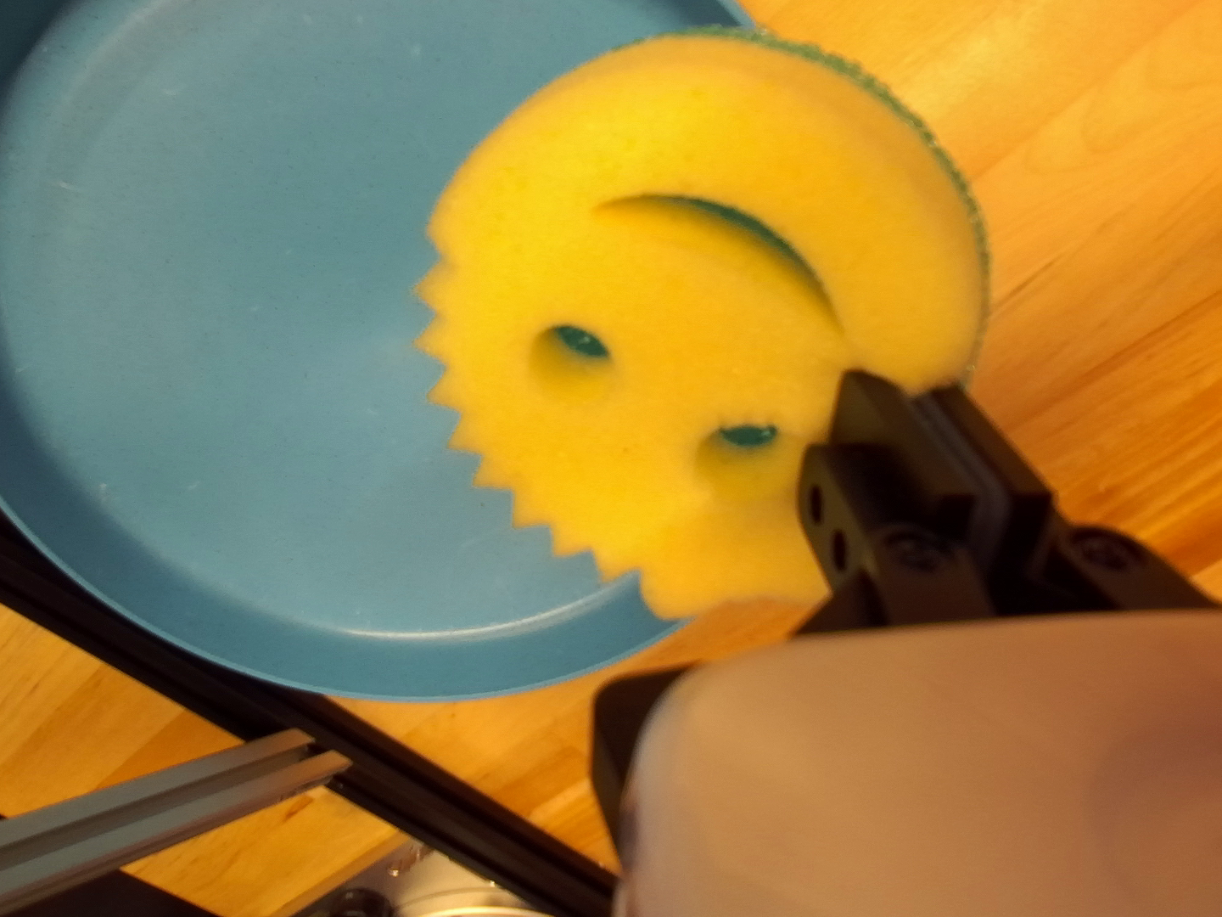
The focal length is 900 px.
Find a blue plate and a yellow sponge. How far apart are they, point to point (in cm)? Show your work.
Blue plate: pixel (198, 341), depth ≈ 26.1 cm
Yellow sponge: pixel (639, 280), depth ≈ 13.9 cm
Difference across the image ≈ 11.3 cm
Depth difference = 26.1 − 13.9 = 12.2 cm
Straight-line distance = √(difference across the image² + depth difference²) = √(11.3² + 12.2²) = 16.6 cm
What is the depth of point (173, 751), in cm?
36.0
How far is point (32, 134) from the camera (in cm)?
22.6
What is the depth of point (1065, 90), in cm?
22.5
